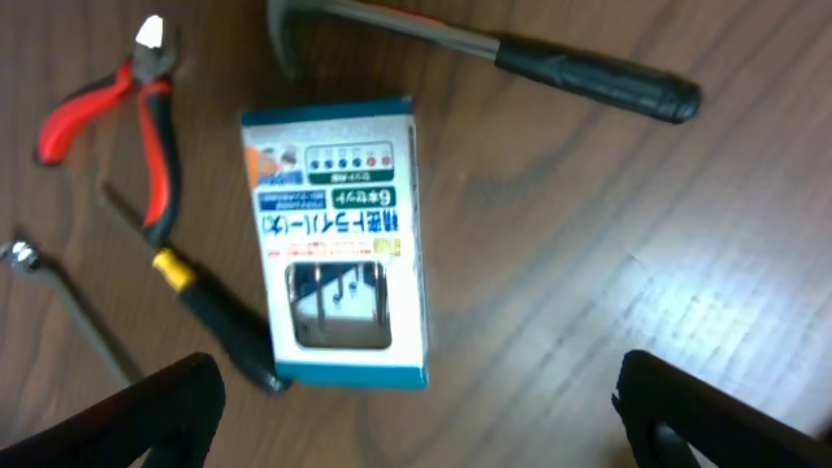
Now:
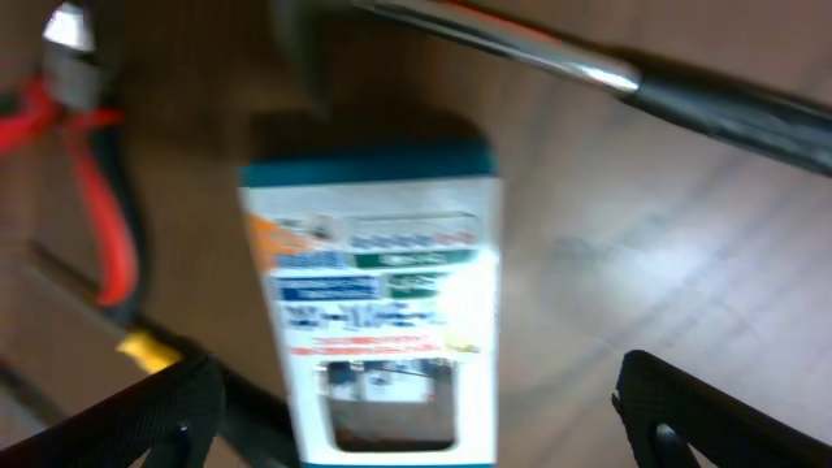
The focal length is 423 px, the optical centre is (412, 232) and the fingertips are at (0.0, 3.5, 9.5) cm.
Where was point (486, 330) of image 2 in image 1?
[406, 237]
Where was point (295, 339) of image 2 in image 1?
[270, 243]
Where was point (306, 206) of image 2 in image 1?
[280, 138]
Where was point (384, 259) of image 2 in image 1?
[330, 177]
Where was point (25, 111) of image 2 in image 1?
[115, 84]
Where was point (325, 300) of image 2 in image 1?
[290, 210]
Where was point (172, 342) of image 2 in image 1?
[189, 263]
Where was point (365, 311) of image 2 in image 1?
[318, 219]
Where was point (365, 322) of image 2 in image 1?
[318, 228]
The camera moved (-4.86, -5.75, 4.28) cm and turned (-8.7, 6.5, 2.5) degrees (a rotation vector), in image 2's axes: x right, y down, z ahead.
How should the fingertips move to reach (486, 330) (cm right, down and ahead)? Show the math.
In image 1: (406, 237)
Lens distortion: small
Corrected for the turn = (406, 237) rotated by (8.7, -6.5, -2.5) degrees = (356, 173)
Parallax in y = 173 - 330 = -157 px
Pixels from centre = 173 - 232 = -59 px
Depth = (focal length * move down - pixels from centre * move ahead) / parallax = (423 * (-5.75) - (-59) * 4.28) / (-157) = (-2432.25 - (-252.52)) / (-157) = -2179.73 / (-157) = 13.9 cm
Right of the camera = (x - centre x) * depth / focal length = (486 - 412) * 13.9 / 423 = 2.4 cm
Down from the camera = (y - centre y) * depth / focal length = (330 - 232) * 13.9 / 423 = 3.2 cm
From the fingertips = (right, down, depth) - fingertips = (2.4, 3.2, 13.9) - (0.0, 3.5, 9.5) = (2.4, -0.3, 4.4) cm
Would closing now pinch that exact spot? no
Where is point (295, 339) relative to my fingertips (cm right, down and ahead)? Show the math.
In image 1: (270, 243)
Lens distortion: small
Corrected for the turn = (270, 243) rotated by (8.7, -6.5, -2.5) degrees = (212, 185)
Parallax in y = 185 - 339 = -154 px
Pixels from centre = 185 - 232 = -47 px
Depth = (focal length * move down - pixels from centre * move ahead) / parallax = (423 * (-5.75) - (-47) * 4.28) / (-154) = (-2432.25 - (-201.16)) / (-154) = -2231.09 / (-154) = 14.5 cm
Right of the camera = (x - centre x) * depth / focal length = (295 - 412) * 14.5 / 423 = -4.0 cm
Down from the camera = (y - centre y) * depth / focal length = (339 - 232) * 14.5 / 423 = 3.7 cm
From the fingertips = (right, down, depth) - fingertips = (-4.0, 3.7, 14.5) - (0.0, 3.5, 9.5) = (-4.0, 0.2, 5.0) cm
Would closing now pinch that exact spot? no
